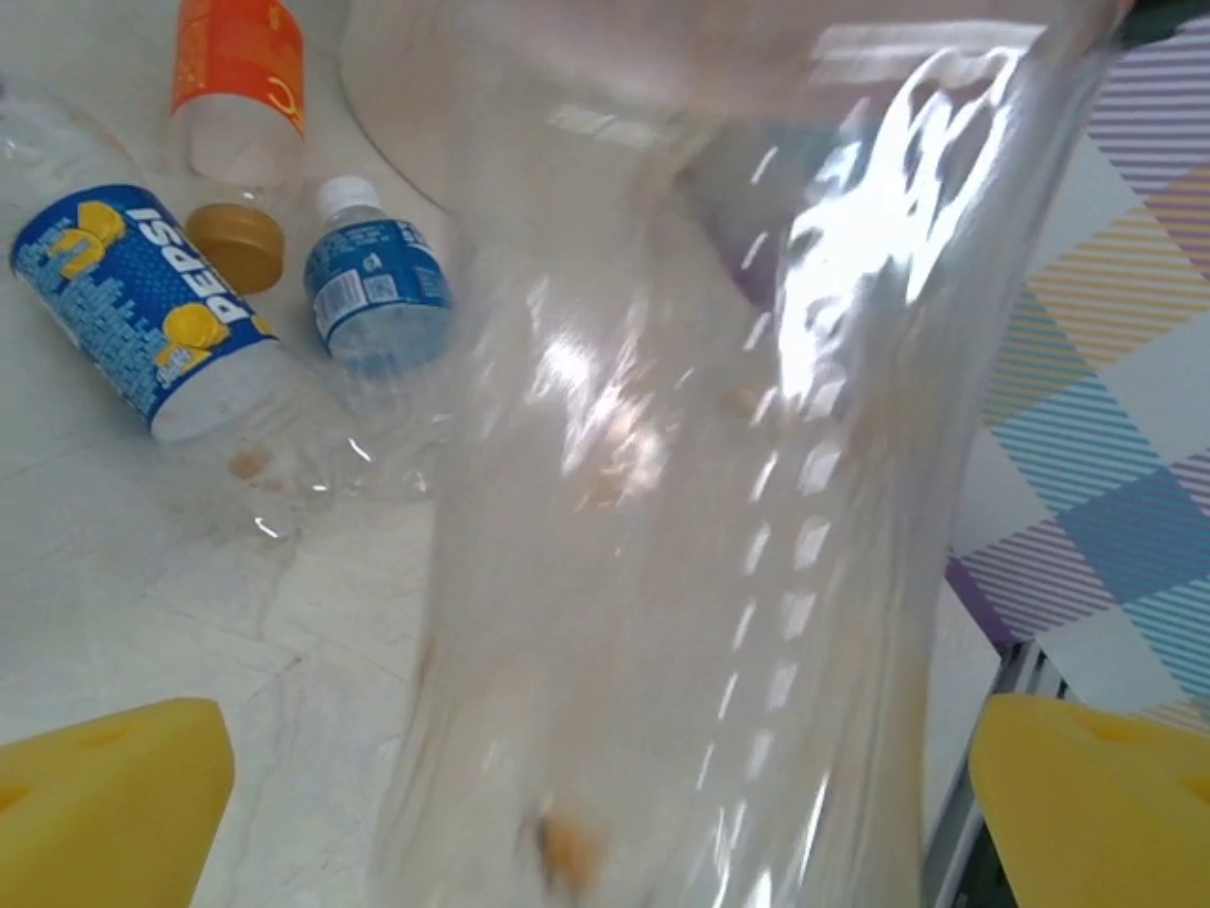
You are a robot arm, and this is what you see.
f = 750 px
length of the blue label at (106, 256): 76 millimeters.
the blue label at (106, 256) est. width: 52 millimeters.
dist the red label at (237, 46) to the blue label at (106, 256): 144 millimeters.
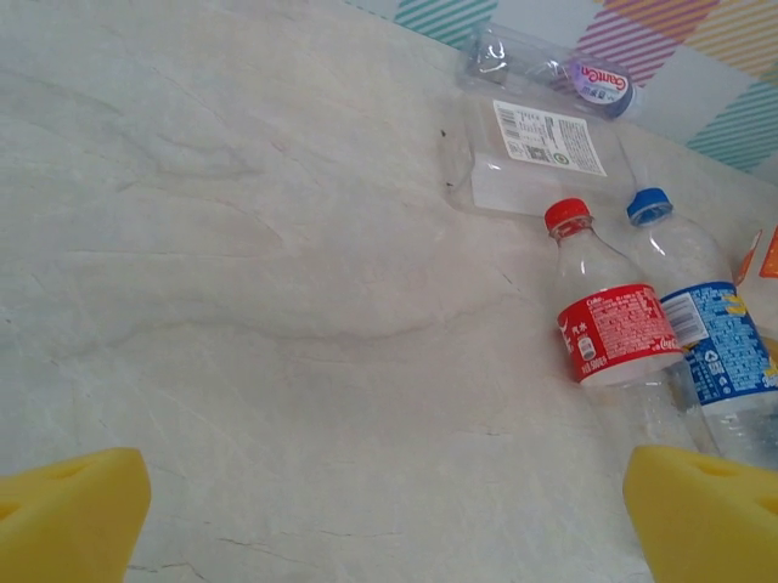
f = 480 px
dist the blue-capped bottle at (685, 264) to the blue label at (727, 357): 73 millimeters.
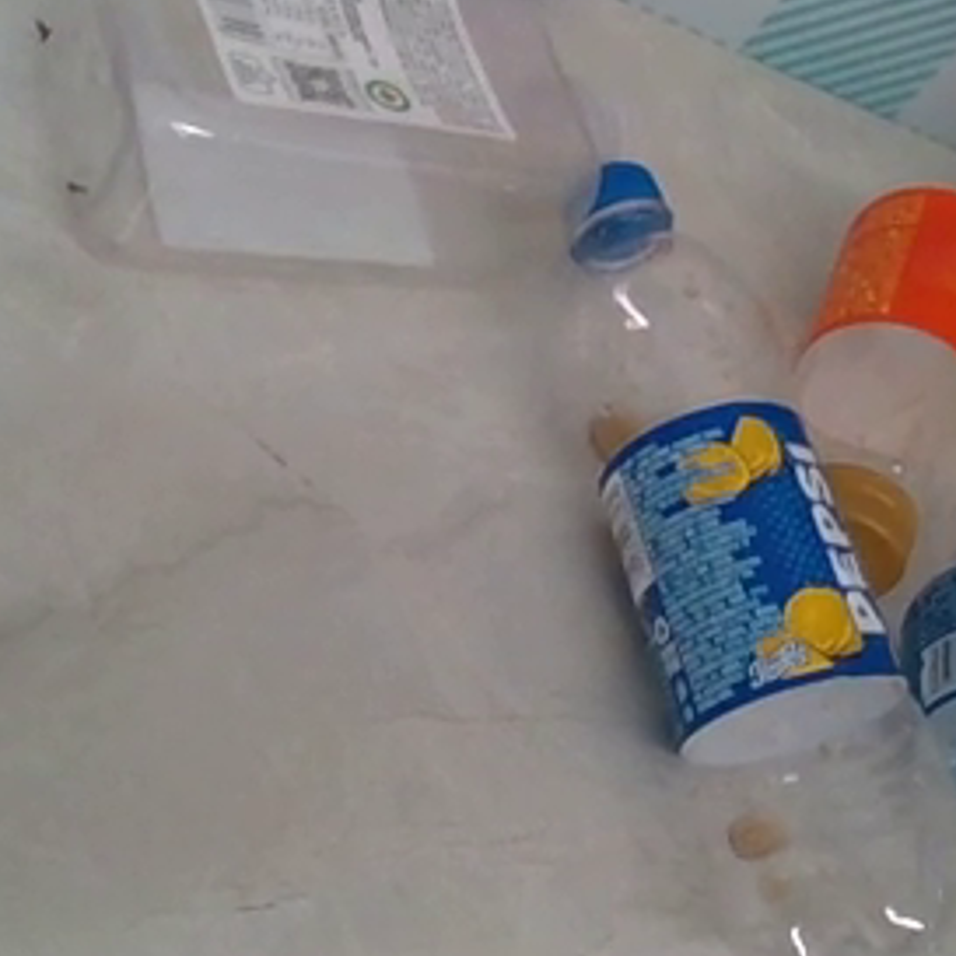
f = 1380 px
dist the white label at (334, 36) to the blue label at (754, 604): 180 millimeters.
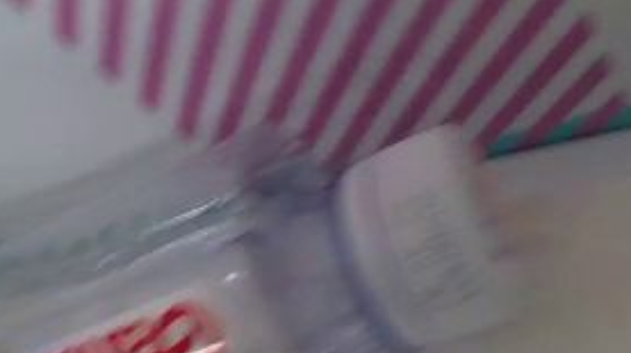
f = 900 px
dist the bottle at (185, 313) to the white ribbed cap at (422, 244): 36 millimeters.
